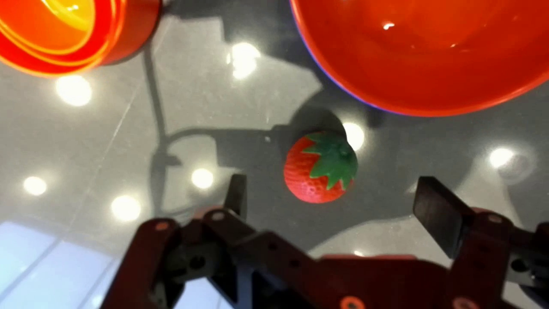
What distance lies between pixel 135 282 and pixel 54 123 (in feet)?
0.65

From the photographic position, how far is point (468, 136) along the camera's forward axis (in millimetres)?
207

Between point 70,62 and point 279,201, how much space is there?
157mm

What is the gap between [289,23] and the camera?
18.6 cm

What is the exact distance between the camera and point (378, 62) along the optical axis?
178 mm

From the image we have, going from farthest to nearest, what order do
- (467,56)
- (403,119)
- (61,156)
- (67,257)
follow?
(67,257), (61,156), (403,119), (467,56)

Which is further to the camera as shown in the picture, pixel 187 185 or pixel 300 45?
pixel 187 185

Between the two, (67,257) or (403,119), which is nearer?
(403,119)

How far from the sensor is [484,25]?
0.17m

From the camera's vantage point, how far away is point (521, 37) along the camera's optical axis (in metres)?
0.16

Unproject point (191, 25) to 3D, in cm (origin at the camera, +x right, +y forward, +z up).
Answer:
(-5.1, 19.1, 7.8)

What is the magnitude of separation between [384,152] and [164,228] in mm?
160

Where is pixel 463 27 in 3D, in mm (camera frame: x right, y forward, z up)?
(104, 174, 71)

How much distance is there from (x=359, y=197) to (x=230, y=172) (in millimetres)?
97

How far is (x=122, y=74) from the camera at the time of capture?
8.15 inches

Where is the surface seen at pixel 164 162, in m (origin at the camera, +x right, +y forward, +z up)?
(-0.082, 0.232, -0.005)

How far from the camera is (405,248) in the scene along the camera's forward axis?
249 millimetres

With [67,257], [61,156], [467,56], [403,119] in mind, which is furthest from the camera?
[67,257]

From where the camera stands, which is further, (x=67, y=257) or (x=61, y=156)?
(x=67, y=257)

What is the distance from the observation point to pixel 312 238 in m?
0.25

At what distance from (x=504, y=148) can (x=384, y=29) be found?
0.12 meters

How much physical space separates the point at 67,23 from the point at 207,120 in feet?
0.32

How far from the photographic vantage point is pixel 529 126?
20.1 cm
